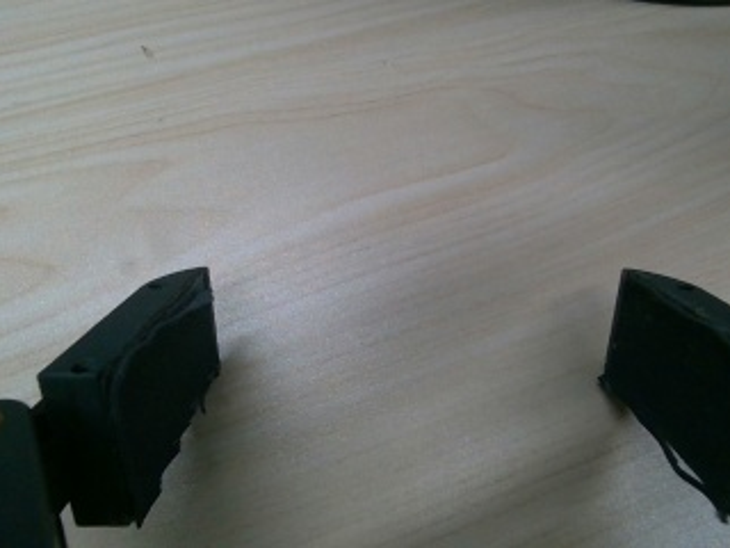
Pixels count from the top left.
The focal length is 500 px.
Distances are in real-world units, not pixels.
Based on this photo, what's the distance between the spot at pixel (619, 457) and the spot at pixel (35, 213)?

About 145 mm, straight-line.

Next: depth of the spot at pixel (347, 94) minus depth of the spot at pixel (619, 457).

By about 47 mm.

How far back from the lens is the spot at pixel (357, 140)?

I'd say 134 mm.

Report the depth value at the spot at pixel (35, 213).

Roughly 125 mm from the viewpoint.

